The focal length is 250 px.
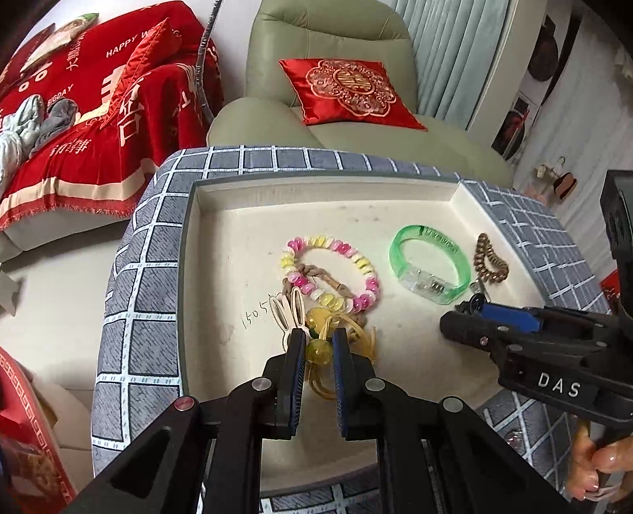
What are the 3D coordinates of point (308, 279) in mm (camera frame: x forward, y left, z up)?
(170, 5, -15)

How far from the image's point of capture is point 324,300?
0.480 ft

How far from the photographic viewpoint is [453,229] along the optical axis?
24.3 centimetres

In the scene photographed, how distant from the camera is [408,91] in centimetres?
93.7

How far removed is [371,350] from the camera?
5.54 inches

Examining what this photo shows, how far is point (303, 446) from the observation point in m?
0.10

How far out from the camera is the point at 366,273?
7.03 inches

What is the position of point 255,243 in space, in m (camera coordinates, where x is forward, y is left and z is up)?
(0.188, 0.046, 0.011)

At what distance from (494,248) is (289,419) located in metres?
0.26

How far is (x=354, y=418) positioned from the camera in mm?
64

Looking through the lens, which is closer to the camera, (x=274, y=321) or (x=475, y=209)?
(x=274, y=321)

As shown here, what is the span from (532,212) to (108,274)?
4.148ft

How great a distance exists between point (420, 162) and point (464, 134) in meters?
0.44

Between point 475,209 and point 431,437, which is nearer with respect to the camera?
point 431,437

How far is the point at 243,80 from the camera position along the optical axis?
1089 mm

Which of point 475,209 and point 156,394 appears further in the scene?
point 475,209

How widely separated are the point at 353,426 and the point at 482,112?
1.34 metres
